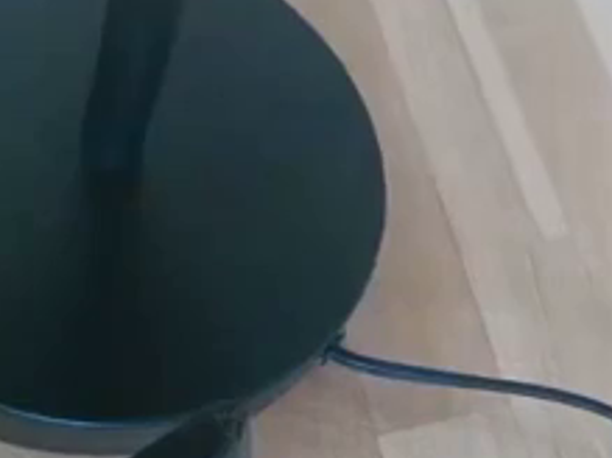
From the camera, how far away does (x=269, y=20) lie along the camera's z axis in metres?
0.277

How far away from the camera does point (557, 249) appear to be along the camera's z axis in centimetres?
30.5

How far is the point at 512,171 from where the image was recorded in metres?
0.316

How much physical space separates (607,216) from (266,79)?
13.5 centimetres

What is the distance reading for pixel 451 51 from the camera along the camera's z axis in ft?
1.098

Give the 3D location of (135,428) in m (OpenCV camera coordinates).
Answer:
(-0.039, 0.046, 0.209)

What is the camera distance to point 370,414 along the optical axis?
0.255 meters

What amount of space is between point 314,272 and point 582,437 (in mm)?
103

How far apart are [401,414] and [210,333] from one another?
6.7 cm

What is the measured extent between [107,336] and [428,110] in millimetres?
151

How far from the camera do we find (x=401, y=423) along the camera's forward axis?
0.256 metres

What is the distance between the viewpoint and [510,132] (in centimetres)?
32.4

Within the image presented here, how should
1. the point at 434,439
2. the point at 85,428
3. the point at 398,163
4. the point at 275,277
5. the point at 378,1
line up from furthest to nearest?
the point at 378,1 → the point at 398,163 → the point at 434,439 → the point at 275,277 → the point at 85,428

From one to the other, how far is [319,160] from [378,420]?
0.246 ft

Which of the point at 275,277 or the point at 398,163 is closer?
the point at 275,277

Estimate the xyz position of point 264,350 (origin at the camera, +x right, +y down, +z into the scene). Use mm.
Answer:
(-10, 30, 226)

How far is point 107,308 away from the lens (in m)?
0.219

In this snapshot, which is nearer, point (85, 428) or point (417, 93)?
point (85, 428)

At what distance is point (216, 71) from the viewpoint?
0.262 metres

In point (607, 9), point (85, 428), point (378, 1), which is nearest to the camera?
point (85, 428)

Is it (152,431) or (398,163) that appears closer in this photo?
(152,431)

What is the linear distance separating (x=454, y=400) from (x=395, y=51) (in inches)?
5.06

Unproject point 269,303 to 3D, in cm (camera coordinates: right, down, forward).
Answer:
(-0.9, 1.9, 23.2)
